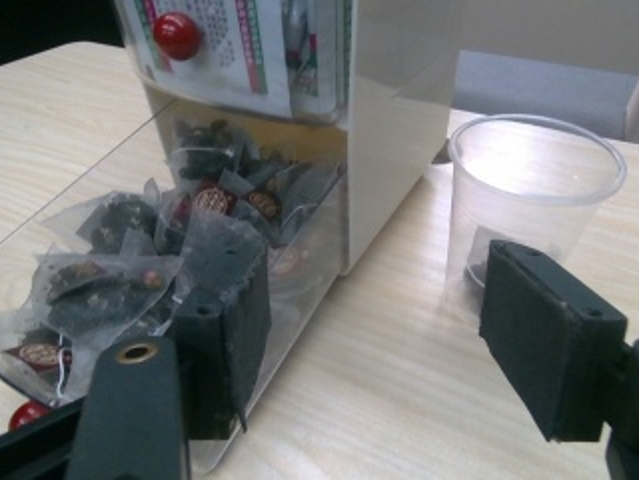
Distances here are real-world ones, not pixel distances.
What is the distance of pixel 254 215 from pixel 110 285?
0.070 meters

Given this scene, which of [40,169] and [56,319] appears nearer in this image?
[56,319]

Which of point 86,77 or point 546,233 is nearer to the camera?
point 546,233

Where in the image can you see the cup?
[534,189]

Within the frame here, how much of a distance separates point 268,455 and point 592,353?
15.3 cm

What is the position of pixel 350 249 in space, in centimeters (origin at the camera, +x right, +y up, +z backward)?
(1.6, -0.5, -22.2)

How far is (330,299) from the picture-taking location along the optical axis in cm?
24.6

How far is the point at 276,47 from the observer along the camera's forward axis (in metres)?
0.161

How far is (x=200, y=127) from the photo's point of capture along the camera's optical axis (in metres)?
0.230

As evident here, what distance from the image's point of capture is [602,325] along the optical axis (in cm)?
6.6

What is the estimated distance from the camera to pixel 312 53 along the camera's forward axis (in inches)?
6.61

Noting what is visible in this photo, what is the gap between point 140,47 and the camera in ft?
0.657

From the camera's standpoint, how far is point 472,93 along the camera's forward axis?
1.902m

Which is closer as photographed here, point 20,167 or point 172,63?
point 172,63

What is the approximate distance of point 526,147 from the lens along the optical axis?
20.2cm

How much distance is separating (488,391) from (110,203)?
20.5cm

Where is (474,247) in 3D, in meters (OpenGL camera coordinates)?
(0.071, -0.003, -0.196)

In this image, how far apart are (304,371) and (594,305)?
161mm
